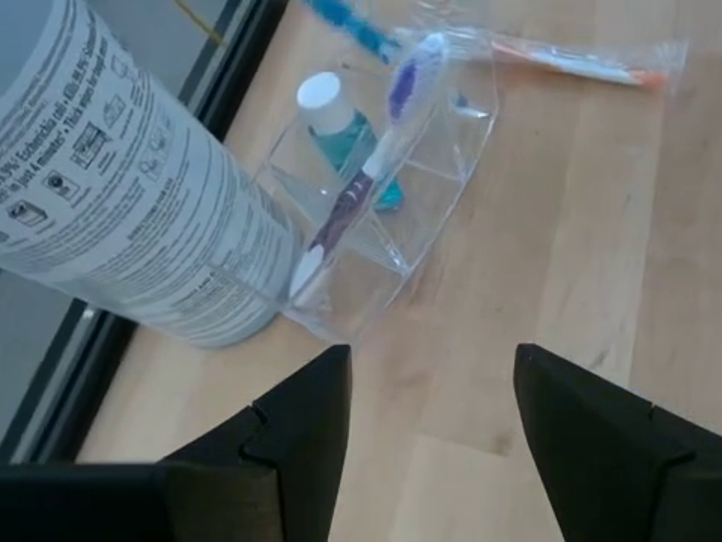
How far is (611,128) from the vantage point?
0.907 feet

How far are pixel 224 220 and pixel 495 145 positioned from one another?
0.557ft

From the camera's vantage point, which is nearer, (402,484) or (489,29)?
(402,484)

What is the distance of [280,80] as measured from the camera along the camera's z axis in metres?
0.388

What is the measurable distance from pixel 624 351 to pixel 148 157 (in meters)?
0.230

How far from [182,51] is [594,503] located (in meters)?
2.143

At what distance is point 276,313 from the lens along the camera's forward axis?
300 millimetres

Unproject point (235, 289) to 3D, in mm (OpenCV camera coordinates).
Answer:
(-66, 10, 260)

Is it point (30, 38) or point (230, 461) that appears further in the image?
point (30, 38)

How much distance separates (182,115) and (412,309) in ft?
0.499

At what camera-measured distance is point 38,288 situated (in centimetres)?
165.2

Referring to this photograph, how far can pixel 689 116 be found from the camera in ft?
0.862

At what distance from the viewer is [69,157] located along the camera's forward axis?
0.169 metres

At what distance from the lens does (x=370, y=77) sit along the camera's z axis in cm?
35.7

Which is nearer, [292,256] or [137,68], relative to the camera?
[137,68]

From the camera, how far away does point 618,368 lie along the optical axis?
0.227 m

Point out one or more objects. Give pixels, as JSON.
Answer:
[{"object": "clear cup", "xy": [385, 196]}]

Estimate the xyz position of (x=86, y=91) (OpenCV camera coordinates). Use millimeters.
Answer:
(-93, -61, 170)
